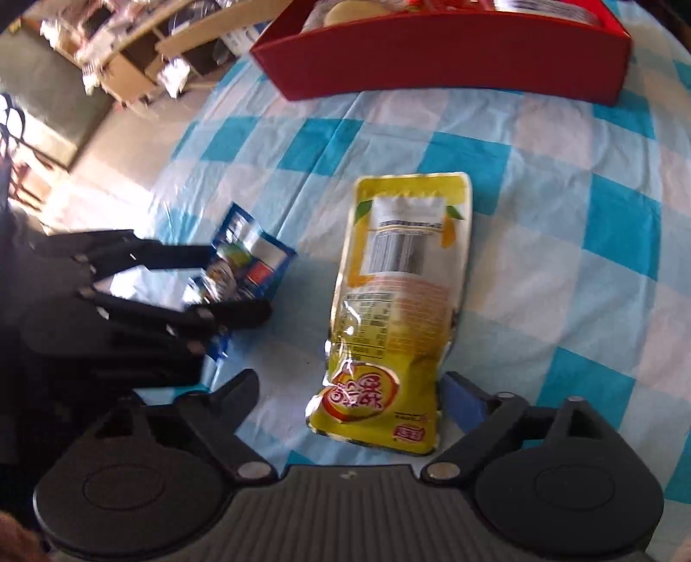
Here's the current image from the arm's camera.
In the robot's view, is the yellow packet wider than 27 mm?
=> Yes
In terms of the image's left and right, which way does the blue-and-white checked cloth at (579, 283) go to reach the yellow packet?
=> Left
